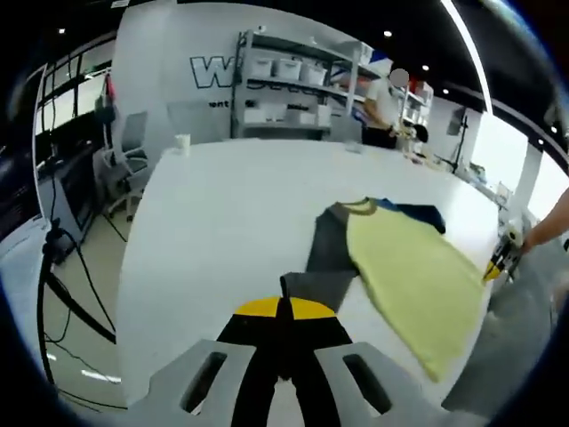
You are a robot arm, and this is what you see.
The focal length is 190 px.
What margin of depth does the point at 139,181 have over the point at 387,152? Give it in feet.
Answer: approximately 1.7 feet
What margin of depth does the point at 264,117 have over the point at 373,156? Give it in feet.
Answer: approximately 2.9 feet
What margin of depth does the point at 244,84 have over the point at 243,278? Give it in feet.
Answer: approximately 4.4 feet
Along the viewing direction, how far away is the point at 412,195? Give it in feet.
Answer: approximately 2.1 feet
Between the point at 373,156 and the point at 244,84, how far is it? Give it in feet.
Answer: approximately 4.9 feet
